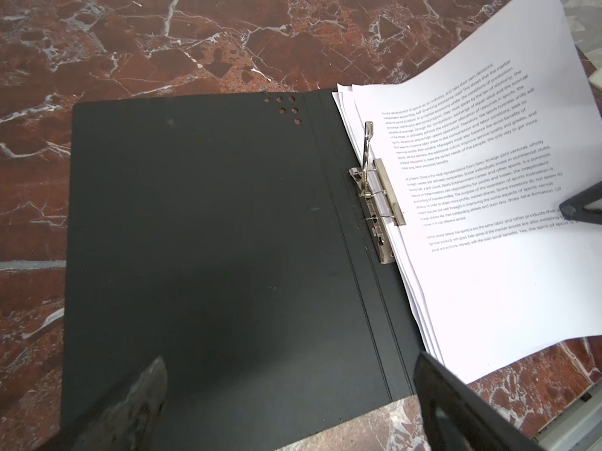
### Which is farther away in this picture, the folder located at (203, 234) or the point located at (515, 281)? Tell me briefly.
The point located at (515, 281) is more distant.

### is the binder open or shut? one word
Open

### Is the spot at pixel (474, 17) farther from the camera than the spot at pixel (435, 236), or is it the other way around? Tell me briefly.
The spot at pixel (474, 17), I'd say.

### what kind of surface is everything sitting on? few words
Reddish-brown marble-look surface with white veins

### Need depth of the spot at pixel (258, 16) from the camera. A rough figure will do. Tell me briefly.
Looks like 33cm.

### Identify the one closer to the camera: the spot at pixel (263, 277) or the spot at pixel (242, 25). Tell me briefly.
The spot at pixel (263, 277), it seems.

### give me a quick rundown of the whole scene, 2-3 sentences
A black ring binder lies spread out with a stack of printed white pages on its right side, next to the metal ring mechanism. Dark gripper fingers show at the bottom edge, and another dark tip is touching the pages at the right. The pages are curling up toward the upper right.

